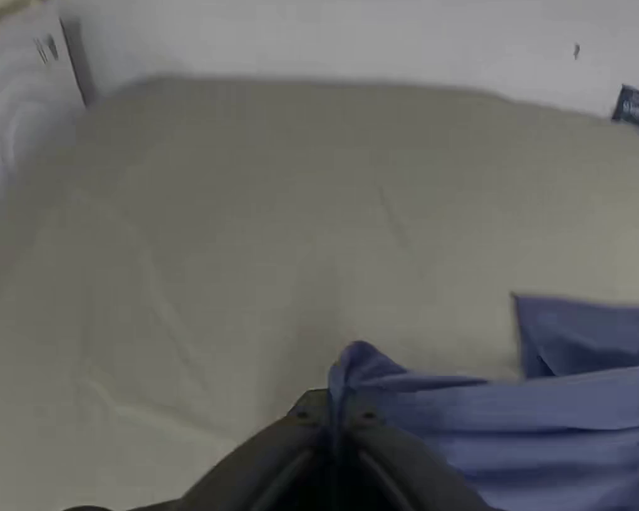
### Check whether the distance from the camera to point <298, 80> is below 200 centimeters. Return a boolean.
true

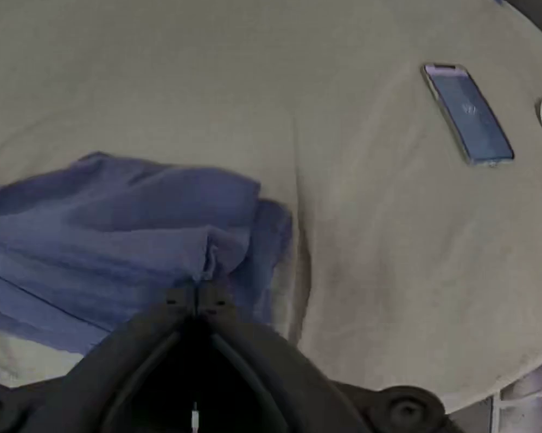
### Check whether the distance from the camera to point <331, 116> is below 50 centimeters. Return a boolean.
true

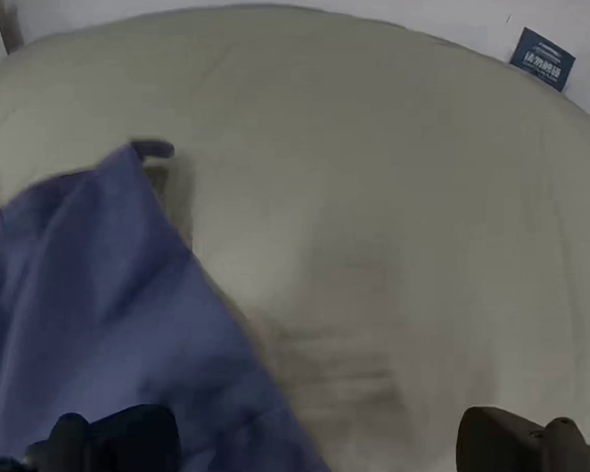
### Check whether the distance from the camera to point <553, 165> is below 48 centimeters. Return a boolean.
true

